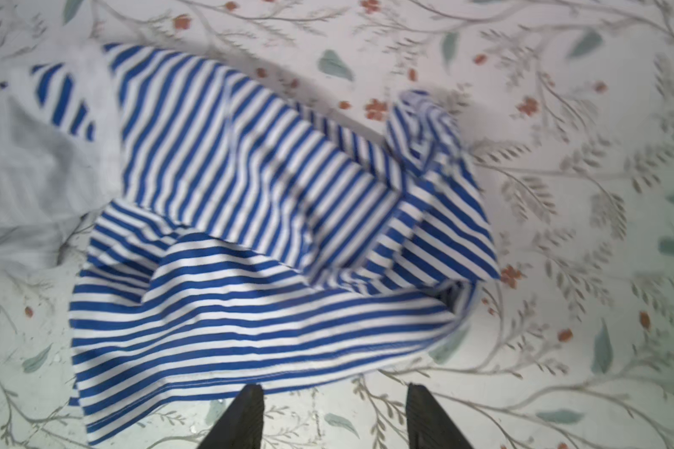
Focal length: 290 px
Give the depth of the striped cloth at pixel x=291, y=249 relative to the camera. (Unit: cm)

The striped cloth at pixel x=291, y=249 sits about 17.2 cm away.

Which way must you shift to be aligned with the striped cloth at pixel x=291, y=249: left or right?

I'd say left.

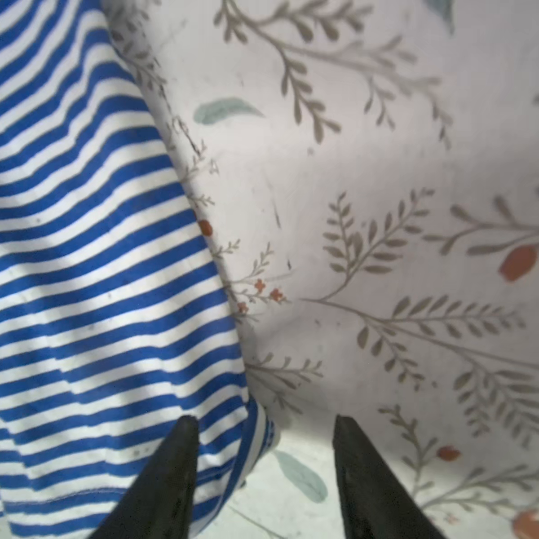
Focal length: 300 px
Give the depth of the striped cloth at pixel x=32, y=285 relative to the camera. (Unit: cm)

The striped cloth at pixel x=32, y=285 sits about 11.9 cm away.

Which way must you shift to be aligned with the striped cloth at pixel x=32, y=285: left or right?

I'd say left.

